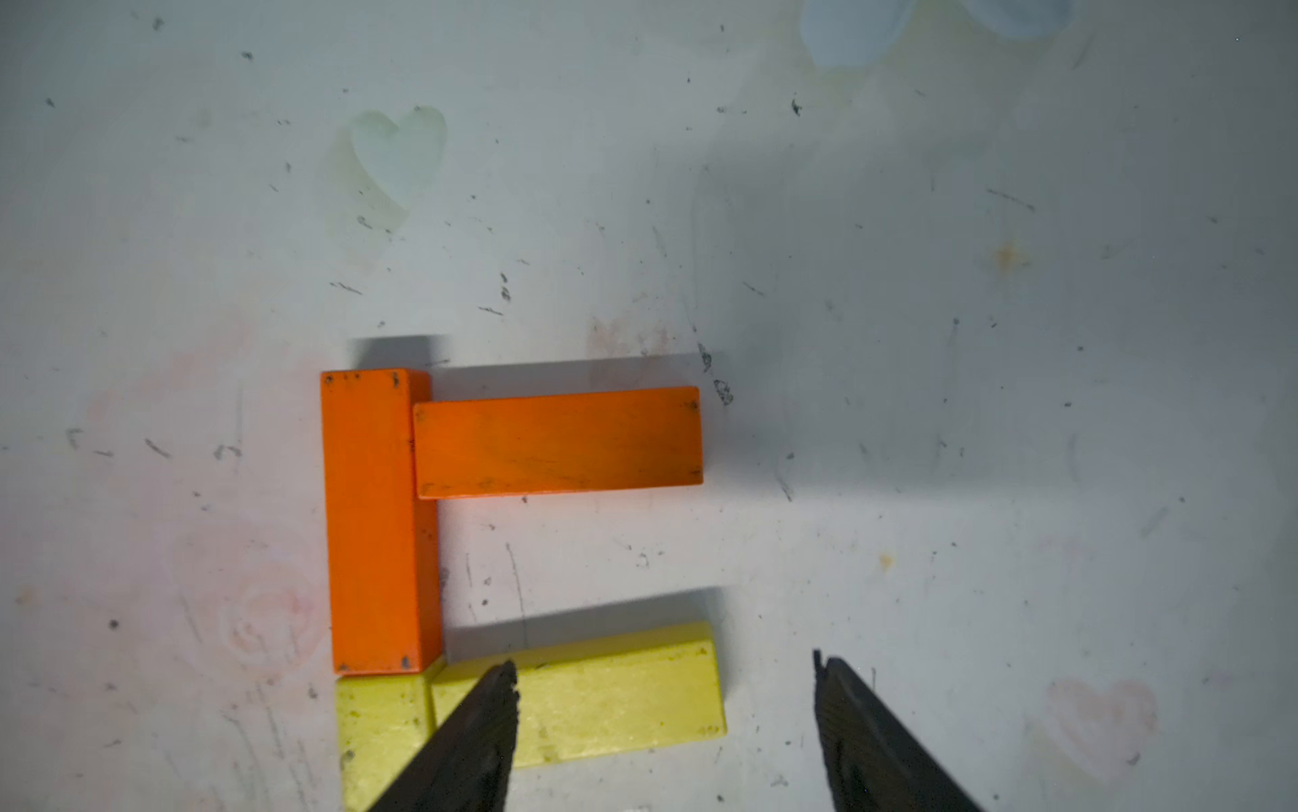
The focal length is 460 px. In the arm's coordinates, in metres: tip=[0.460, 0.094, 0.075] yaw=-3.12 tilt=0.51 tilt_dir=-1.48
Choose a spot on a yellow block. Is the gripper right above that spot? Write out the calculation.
Yellow block: pixel (629, 691)
Spot straight below the gripper: (665, 590)
Offset right in the picture: about -0.012 m
Offset up in the picture: about -0.026 m
Picture right, in the arm's axes = (cos(yaw), sin(yaw)) = (cos(-3.12), sin(-3.12)) = (-1.000, -0.022)
Picture up, in the arm's axes = (-sin(yaw), cos(yaw)) = (0.022, -1.000)
Move = offset right * picture right + offset up * picture up = -0.012 * (-1.000, -0.022) + (-0.026) * (0.022, -1.000) = (0.011, 0.026) m
Target = tip + move = (0.460, 0.094) + (0.011, 0.026) = (0.471, 0.120) m
Length of the move = sqrt(0.011^2 + 0.026^2) = 0.028 m
Lined up (within 0.02 m)? 0.028 >= 0.02, so no
